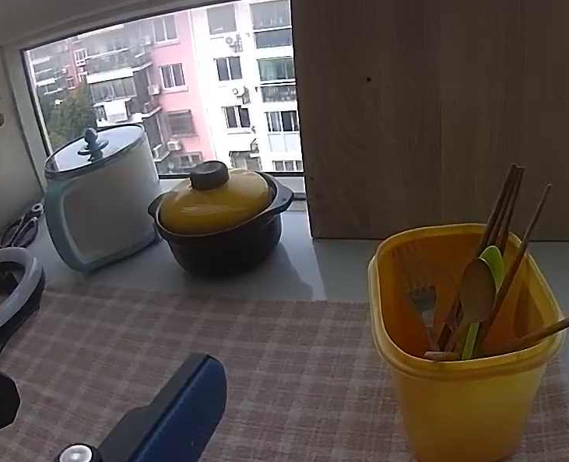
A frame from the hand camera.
Prompt: what's the gap in depth from the fork at (419, 291) to the light wood-grain board at (512, 74)
Write numbers in words.
Response: four inches

Prompt: The yellow plastic utensil bin at (465, 396) or the brownish spoon at (476, 288): which one is farther away from the camera?
Response: the brownish spoon

Prompt: What's the z-distance of the yellow lid at (221, 222) from the camera? Write numbers in words.
Response: twenty-two inches

Prompt: Which of the spot at (405, 306) and the spot at (201, 375) is at the greater distance from the camera?
Response: the spot at (405, 306)

Prompt: how far away is the spot at (18, 256) from the camera in this shot
Write numbers in words.
Response: twenty-eight inches

Prompt: Estimate, in the real 3D scene, the distance from the yellow plastic utensil bin at (465, 396) to the spot at (247, 346). Write numbers in words.
Response: eleven inches

Prompt: Which is at less depth: the spot at (38, 261) or the spot at (247, 346)?
Response: the spot at (247, 346)

Prompt: Using depth, how far is the spot at (18, 256) from the brownish spoon at (476, 288)? Write numbers in words.
Response: twenty-eight inches

